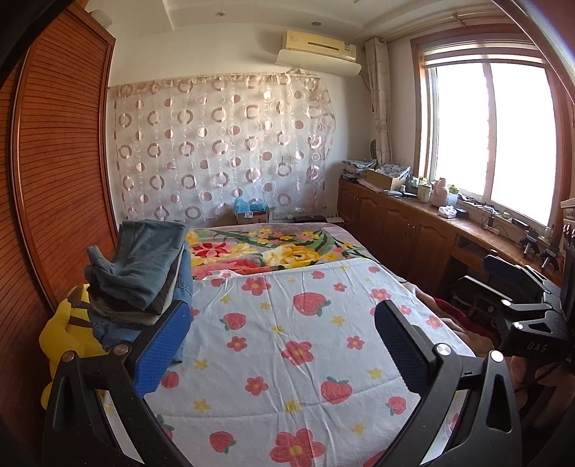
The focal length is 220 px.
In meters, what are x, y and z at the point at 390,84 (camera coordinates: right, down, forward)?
(1.071, -1.553, 1.590)

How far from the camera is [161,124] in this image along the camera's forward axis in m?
1.599

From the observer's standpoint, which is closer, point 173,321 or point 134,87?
point 173,321

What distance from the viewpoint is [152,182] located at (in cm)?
179.4

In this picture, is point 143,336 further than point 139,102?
No

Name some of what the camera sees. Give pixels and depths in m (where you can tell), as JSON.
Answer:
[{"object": "yellow plush toy", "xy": [68, 334]}, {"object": "floral blanket", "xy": [273, 252], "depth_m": 1.188}, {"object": "cardboard box", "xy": [251, 216], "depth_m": 1.966}, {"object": "wooden wardrobe", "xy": [54, 180]}, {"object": "strawberry-print sheet", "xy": [294, 359], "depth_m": 0.312}]

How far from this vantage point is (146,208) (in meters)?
1.871

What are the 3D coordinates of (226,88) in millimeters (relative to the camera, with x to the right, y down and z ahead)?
(-498, -1391, 1611)

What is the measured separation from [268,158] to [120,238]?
180.0 centimetres

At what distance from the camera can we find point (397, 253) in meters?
1.617

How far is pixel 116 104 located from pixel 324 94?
6.644ft

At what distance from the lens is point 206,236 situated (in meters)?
1.335

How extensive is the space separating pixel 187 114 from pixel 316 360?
2.075 meters

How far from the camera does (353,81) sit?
1789 millimetres

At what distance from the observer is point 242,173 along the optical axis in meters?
1.979

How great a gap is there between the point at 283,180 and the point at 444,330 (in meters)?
1.943

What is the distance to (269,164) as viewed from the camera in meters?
2.000

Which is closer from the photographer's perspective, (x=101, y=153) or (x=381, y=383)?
(x=381, y=383)
